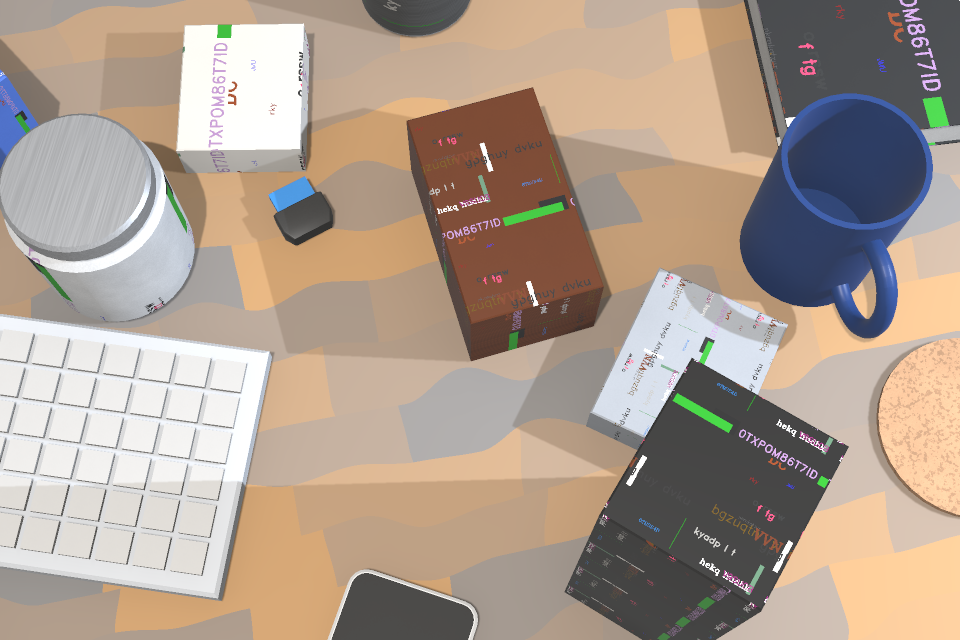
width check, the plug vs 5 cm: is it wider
no
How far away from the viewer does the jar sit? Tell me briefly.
The jar has a depth from the camera of 63.2 cm.
